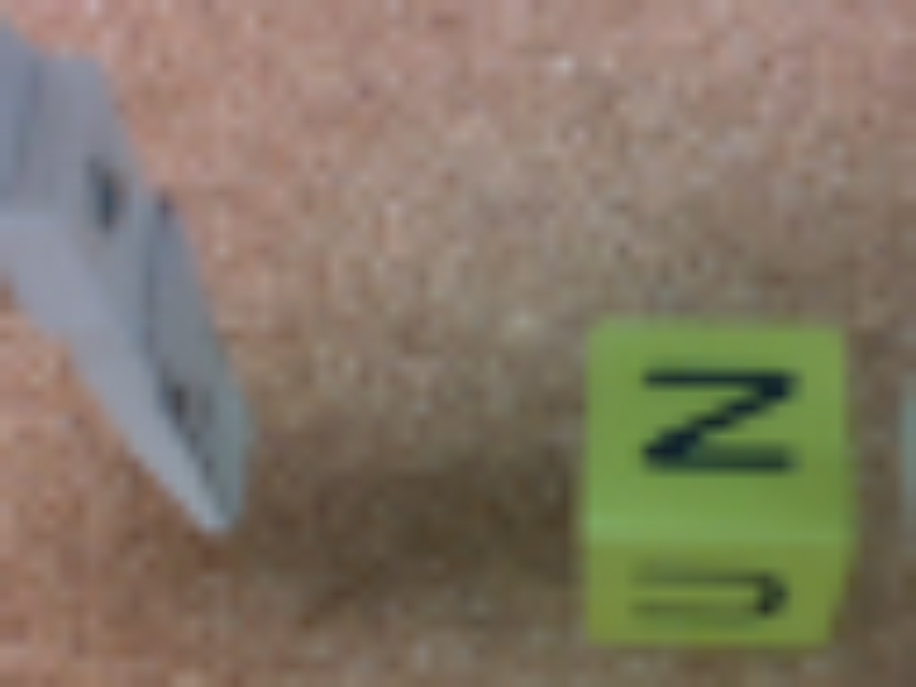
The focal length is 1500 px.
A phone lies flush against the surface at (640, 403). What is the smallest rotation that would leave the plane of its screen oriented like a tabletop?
Approx. 1°.
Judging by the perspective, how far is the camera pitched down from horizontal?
Approx. 53°.
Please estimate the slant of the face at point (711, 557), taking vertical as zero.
Approx. 1°.
